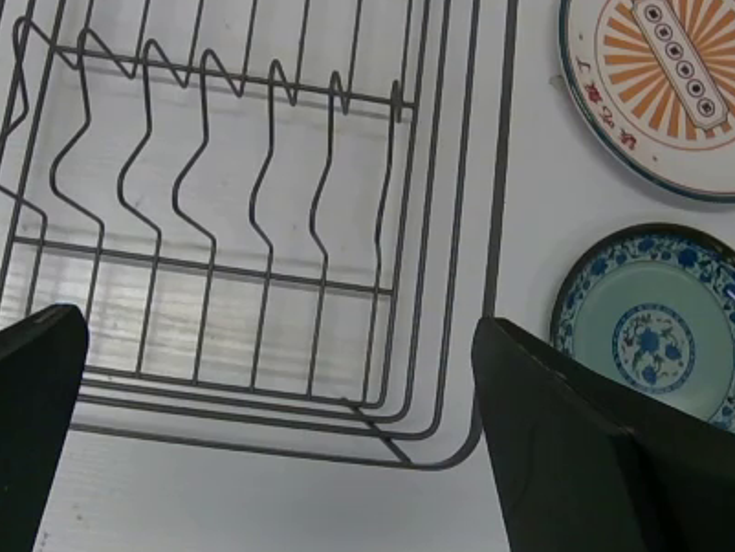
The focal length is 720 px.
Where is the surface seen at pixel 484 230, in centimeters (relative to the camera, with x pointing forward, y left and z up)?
(43.8, -6.9, 2.8)

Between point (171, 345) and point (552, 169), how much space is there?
0.829ft

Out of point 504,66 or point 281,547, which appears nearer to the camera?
point 281,547

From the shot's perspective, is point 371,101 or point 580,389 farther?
point 371,101

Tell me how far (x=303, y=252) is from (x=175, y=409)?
0.370ft

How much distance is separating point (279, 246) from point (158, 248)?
0.068m

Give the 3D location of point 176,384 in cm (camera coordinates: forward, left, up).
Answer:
(38.8, 10.4, -5.9)

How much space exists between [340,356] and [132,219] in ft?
0.459

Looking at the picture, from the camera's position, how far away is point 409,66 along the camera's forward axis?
0.442 meters

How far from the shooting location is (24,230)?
15.00 inches

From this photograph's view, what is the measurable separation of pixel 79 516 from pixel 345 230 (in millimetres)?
212

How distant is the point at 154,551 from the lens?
14.80 inches

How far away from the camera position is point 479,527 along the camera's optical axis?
0.415 metres

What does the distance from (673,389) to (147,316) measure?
312 millimetres

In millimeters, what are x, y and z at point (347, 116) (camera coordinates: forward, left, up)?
(429, 13, 96)

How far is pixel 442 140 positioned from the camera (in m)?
0.440

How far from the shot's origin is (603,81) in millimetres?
468

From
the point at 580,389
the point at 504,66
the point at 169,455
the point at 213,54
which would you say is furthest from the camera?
the point at 504,66

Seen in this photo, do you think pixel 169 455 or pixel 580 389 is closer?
pixel 580 389

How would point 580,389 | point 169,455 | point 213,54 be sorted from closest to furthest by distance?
1. point 580,389
2. point 169,455
3. point 213,54

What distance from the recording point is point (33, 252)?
380mm

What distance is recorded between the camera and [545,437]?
0.108 metres

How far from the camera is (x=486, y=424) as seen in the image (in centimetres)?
14.2
